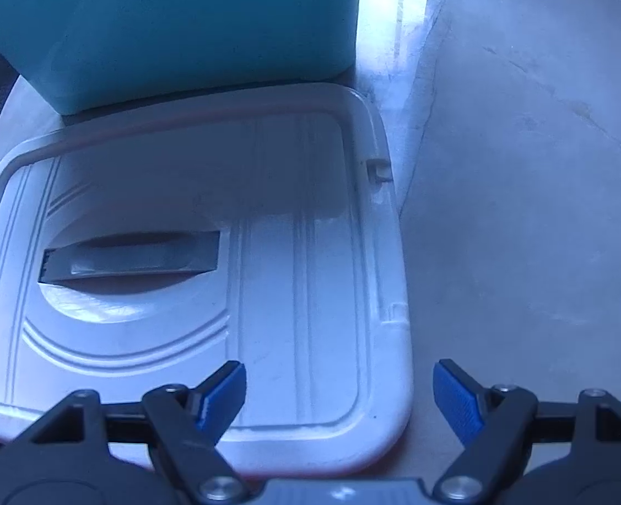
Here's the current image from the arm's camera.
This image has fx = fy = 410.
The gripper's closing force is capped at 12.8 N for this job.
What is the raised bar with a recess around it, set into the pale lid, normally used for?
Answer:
Gripping and lifting the lid
From the viewpoint of this shot, is the spot at (567,203) under 10 centimeters away? True or false?
Answer:
false
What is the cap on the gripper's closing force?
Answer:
The closing force is capped at 12.8 N.
Say whether the spot at pixel (561,213) is located less than 51 centimeters from the camera that shot this. True or false?
Answer:
true
how far away is the spot at pixel (46,59) from the camera in this shot
Answer:
Looking through the camera, the spot at pixel (46,59) is about 23.9 centimeters away.
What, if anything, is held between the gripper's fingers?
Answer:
Nothing
Which is farther out, the spot at pixel (256,217) or the spot at pixel (49,140)?
Answer:
Of the spot at pixel (256,217) and the spot at pixel (49,140), the one farther from the camera is the spot at pixel (49,140).
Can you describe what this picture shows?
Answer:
An open two-fingered gripper with blue pads is above a pale plastic lid with a handle, with a teal object behind it and a plain grey surface to the right.
